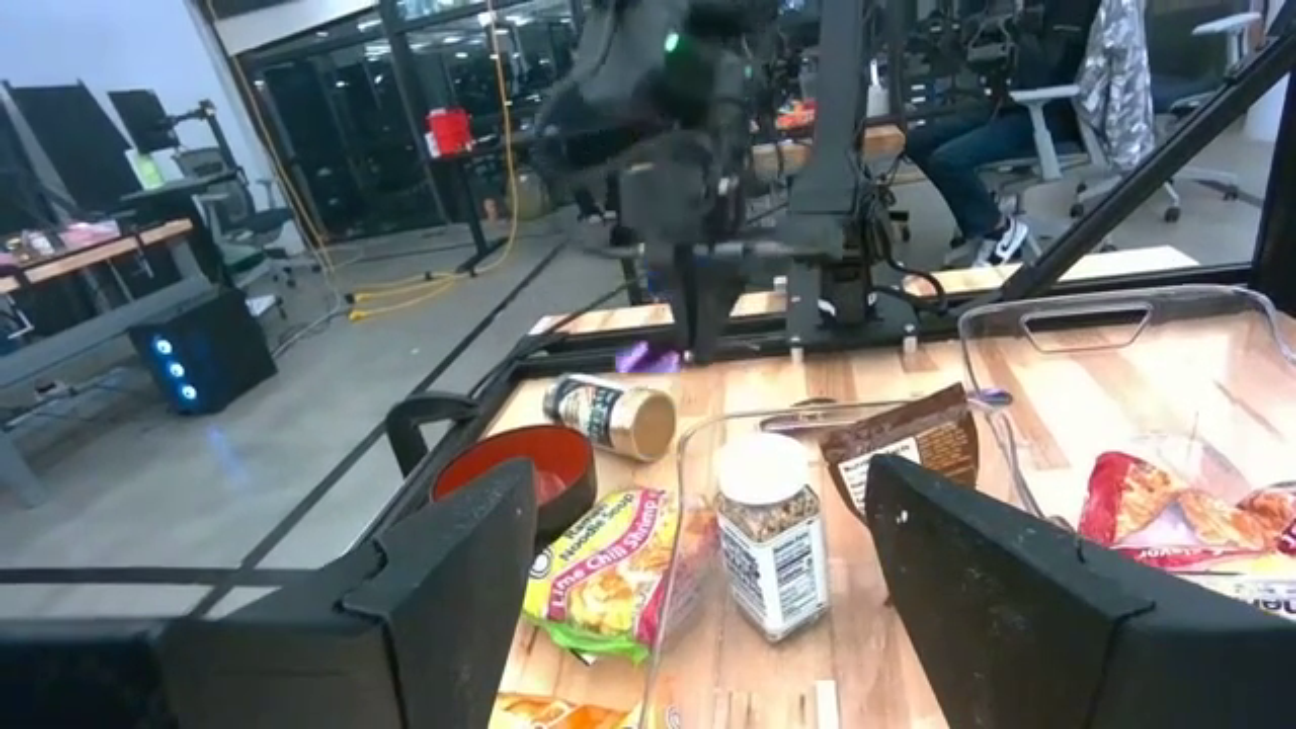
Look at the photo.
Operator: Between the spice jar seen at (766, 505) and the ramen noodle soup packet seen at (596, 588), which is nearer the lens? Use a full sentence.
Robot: Of the spice jar seen at (766, 505) and the ramen noodle soup packet seen at (596, 588), the one nearer the lens is the spice jar.
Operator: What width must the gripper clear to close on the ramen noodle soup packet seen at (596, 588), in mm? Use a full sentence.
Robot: Measured across, the ramen noodle soup packet seen at (596, 588) comes to 112 mm.
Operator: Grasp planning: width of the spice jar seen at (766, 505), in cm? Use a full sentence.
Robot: The breadth of the spice jar seen at (766, 505) is about 5.4 cm.
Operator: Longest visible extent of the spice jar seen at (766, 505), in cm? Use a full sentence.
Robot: Based on the photo, the length of the spice jar seen at (766, 505) is estimated at 11.1 cm.
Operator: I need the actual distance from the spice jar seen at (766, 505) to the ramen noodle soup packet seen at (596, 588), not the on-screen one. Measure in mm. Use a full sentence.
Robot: The Euclidean distance from the spice jar seen at (766, 505) to the ramen noodle soup packet seen at (596, 588) measures 115 mm.
